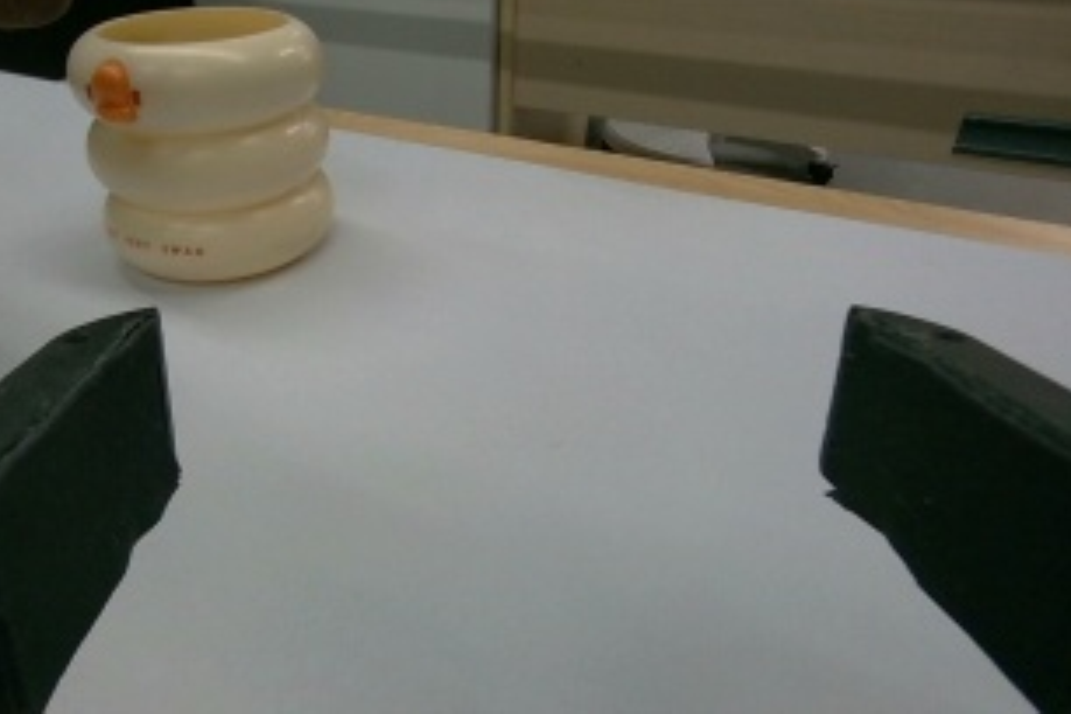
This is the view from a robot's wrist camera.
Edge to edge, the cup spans 3.8 inches.
